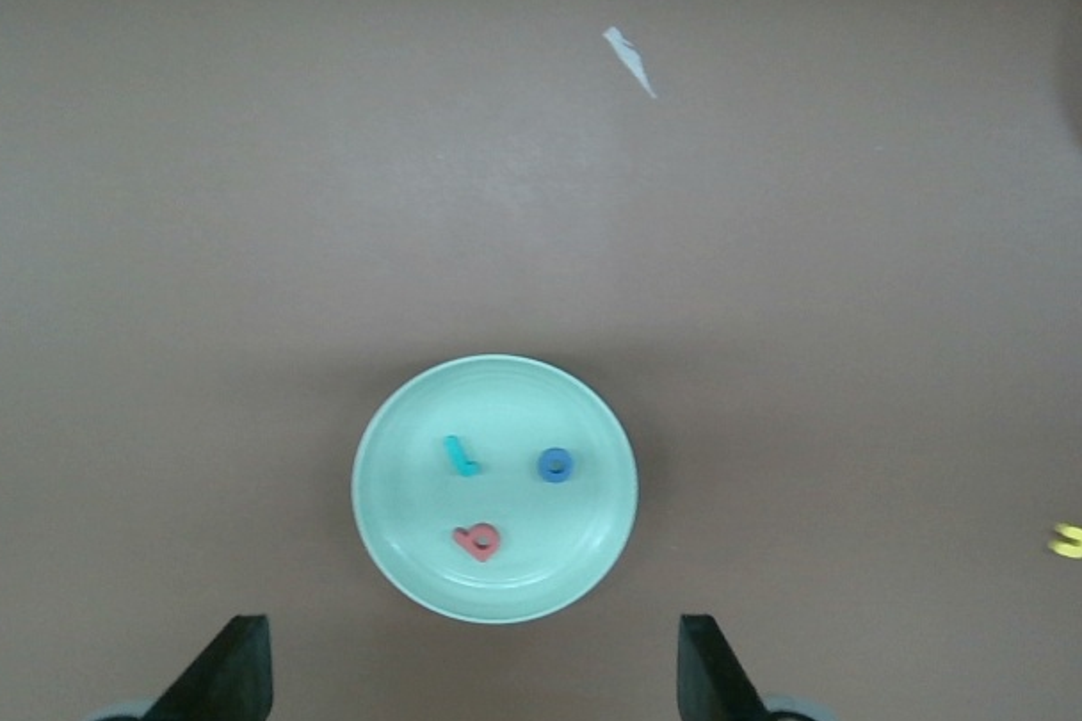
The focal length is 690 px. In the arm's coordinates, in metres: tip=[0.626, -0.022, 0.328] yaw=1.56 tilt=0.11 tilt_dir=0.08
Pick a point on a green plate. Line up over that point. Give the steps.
Green plate: pixel (410, 522)
Spot straight below the gripper: (499, 370)
Error right in the image ≈ -0.068 m
Error up in the image ≈ -0.112 m
Image right, in the arm's axes = (cos(yaw), sin(yaw)) = (cos(1.56), sin(1.56)) = (0.011, 1.000)
Image up, in the arm's axes = (-sin(yaw), cos(yaw)) = (-1.000, 0.011)
Move = error right * image right + error up * image up = -0.068 * (0.011, 1.000) + (-0.112) * (-1.000, 0.011) = (0.111, -0.069) m
New position = tip + move = (0.626, -0.022) + (0.111, -0.069) = (0.737, -0.091) m
Length of the move = sqrt(0.111^2 + (-0.069)^2) = 0.131 m
Lined up before the move (within 0.02 m)? 0.131 >= 0.02, so no
